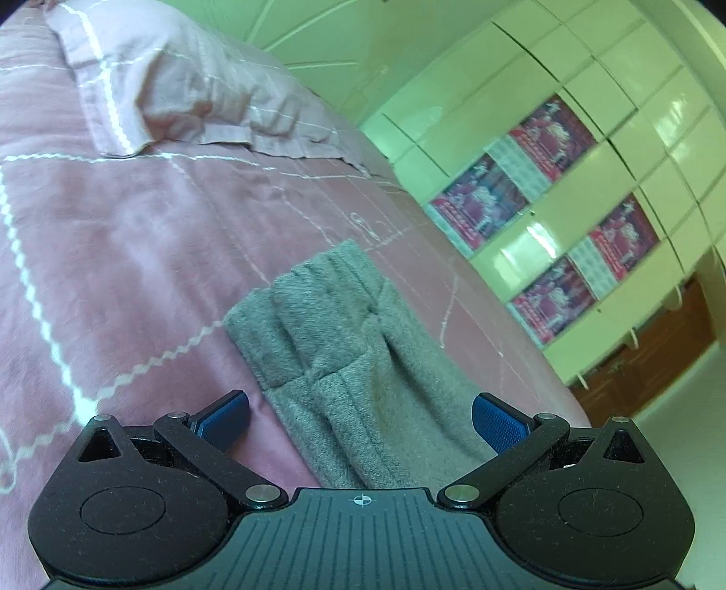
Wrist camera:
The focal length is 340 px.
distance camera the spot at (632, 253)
1.59 metres
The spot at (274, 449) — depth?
0.12 metres
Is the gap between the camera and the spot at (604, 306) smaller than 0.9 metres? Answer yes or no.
no
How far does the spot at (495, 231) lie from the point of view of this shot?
1.80 metres
